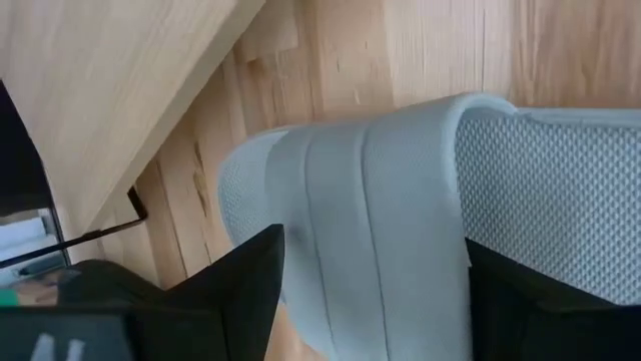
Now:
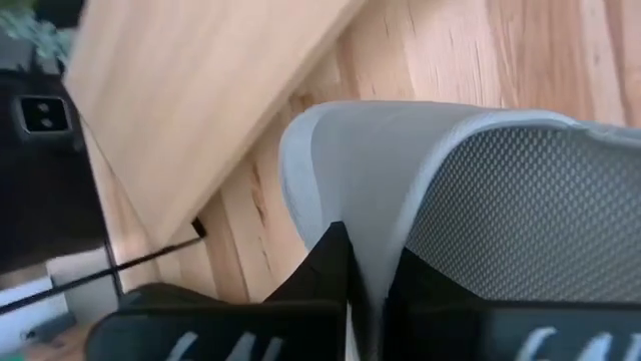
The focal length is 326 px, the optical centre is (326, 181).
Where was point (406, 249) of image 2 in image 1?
on the gripper
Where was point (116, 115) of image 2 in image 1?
[24, 64]
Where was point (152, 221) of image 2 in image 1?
[72, 200]
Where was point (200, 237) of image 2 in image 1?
[141, 218]
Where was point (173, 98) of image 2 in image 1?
[81, 50]
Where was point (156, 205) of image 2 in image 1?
[74, 182]
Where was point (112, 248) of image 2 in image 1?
[57, 213]
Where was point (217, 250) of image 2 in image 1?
[158, 234]
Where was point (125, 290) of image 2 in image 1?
[73, 263]
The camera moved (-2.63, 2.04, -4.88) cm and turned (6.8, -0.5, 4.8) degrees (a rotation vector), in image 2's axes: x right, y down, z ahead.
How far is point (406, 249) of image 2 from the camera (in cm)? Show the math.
In image 1: it moves with the camera, so can't triangulate
Depth ≈ 8.2 cm
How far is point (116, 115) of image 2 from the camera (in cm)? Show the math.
In image 1: (24, 64)
Lens distortion: small
Corrected for the turn = (24, 64) rotated by (-6.8, 0.5, -4.8) degrees = (31, 131)
Shift in x = 31 - 116 = -85 px
Pixels from centre = 31 - 326 = -295 px
Depth = (focal length · move right - pixels from centre · move ahead) / shift = (326 · (-2.63) - (-295) · (-4.88)) / (-85) = (-857.38 - 1439.6) / (-85) = -2296.98 / (-85) = 27.0 cm
